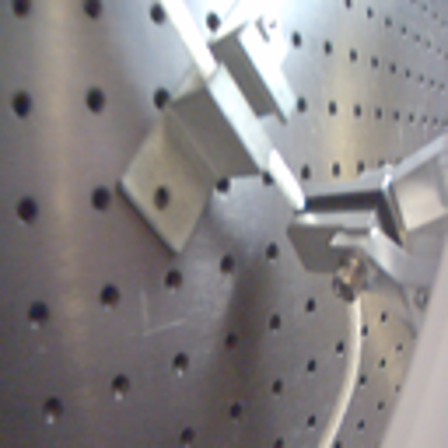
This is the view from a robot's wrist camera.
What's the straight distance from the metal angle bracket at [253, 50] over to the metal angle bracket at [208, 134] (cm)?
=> About 2.7 centimeters.
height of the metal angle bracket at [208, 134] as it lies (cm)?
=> About 2.9 centimeters.
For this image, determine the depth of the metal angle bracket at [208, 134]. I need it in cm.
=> About 12.5 centimeters.
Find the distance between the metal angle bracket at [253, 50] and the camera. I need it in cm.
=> About 11.9 centimeters.
